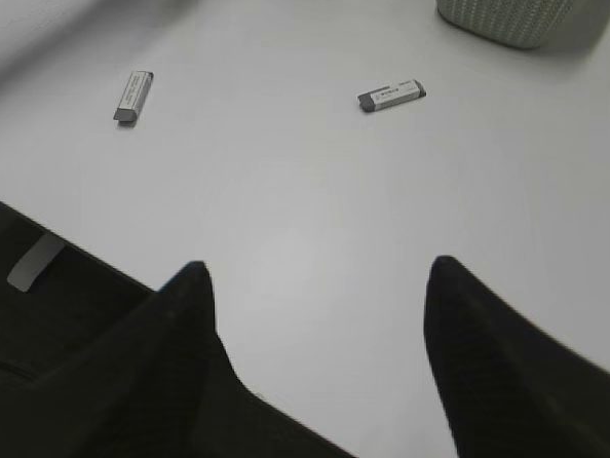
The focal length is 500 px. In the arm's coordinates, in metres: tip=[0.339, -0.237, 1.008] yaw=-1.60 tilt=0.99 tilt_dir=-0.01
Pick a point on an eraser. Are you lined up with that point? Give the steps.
Eraser: at (389, 96)
Going straight down, the gripper lands at: (329, 429)
Offset right in the picture: about 0.060 m
Offset up in the picture: about 0.267 m
Picture right, in the arm's axes = (cos(yaw), sin(yaw)) = (cos(-1.60), sin(-1.60)) = (-0.029, -1.000)
Picture up, in the arm's axes = (-sin(yaw), cos(yaw)) = (1.000, -0.029)
Move = offset right * picture right + offset up * picture up = 0.060 * (-0.029, -1.000) + 0.267 * (1.000, -0.029) = (0.265, -0.068) m
Target = tip + move = (0.339, -0.237) + (0.265, -0.068) = (0.604, -0.305) m
Length of the move = sqrt(0.265^2 + (-0.068)^2) = 0.274 m
Lined up (within 0.02 m)? 0.274 >= 0.02, so no
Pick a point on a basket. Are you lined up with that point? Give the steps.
Basket: at (515, 5)
Going straight down, the gripper lands at: (329, 429)
Offset right in the picture: about 0.173 m
Offset up in the picture: about 0.334 m
Picture right, in the arm's axes = (cos(yaw), sin(yaw)) = (cos(-1.60), sin(-1.60)) = (-0.029, -1.000)
Picture up, in the arm's axes = (-sin(yaw), cos(yaw)) = (1.000, -0.029)
Move = offset right * picture right + offset up * picture up = 0.173 * (-0.029, -1.000) + 0.334 * (1.000, -0.029) = (0.329, -0.183) m
Target = tip + move = (0.339, -0.237) + (0.329, -0.183) = (0.668, -0.420) m
Length of the move = sqrt(0.329^2 + (-0.183)^2) = 0.376 m
Lined up (within 0.02 m)? 0.376 >= 0.02, so no
